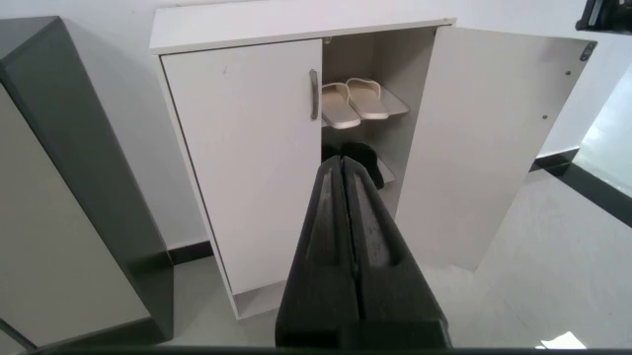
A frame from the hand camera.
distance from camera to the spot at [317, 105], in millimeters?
550 millimeters
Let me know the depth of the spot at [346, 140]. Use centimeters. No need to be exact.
92 centimeters
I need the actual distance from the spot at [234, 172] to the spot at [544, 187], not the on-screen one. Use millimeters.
1238 millimeters
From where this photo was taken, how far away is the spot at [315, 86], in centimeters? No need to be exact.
53 centimeters
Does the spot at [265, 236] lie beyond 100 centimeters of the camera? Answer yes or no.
no
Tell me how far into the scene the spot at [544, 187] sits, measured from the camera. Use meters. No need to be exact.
1.25 meters
